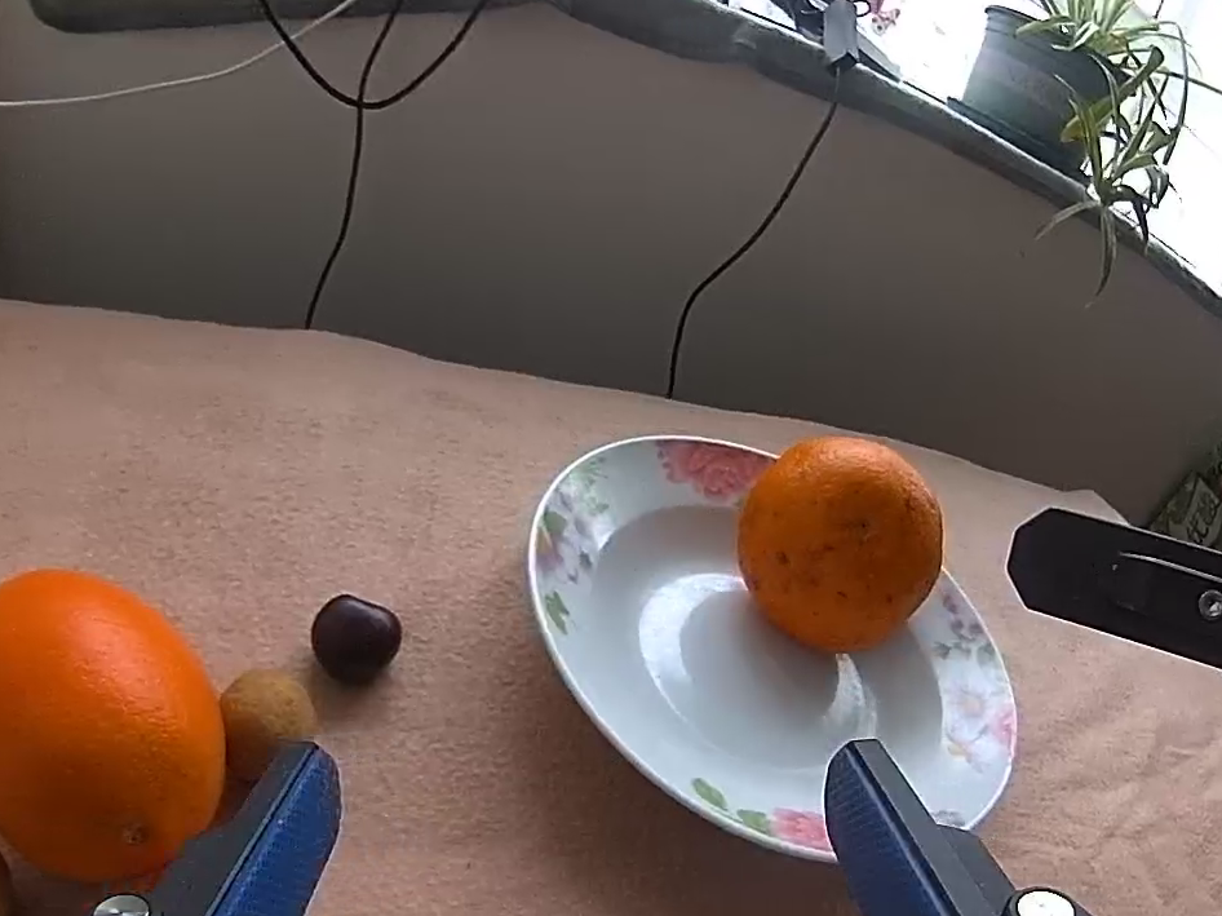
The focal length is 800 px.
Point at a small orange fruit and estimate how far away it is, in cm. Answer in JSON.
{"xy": [838, 541], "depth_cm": 24.7}
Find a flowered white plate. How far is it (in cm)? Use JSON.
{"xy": [738, 717], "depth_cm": 24.5}
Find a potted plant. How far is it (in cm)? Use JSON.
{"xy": [1097, 82], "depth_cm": 41.1}
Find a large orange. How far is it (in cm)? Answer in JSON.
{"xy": [84, 729], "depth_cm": 12.5}
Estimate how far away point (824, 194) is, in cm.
46.5
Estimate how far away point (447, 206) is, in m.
0.43
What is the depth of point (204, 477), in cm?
25.2
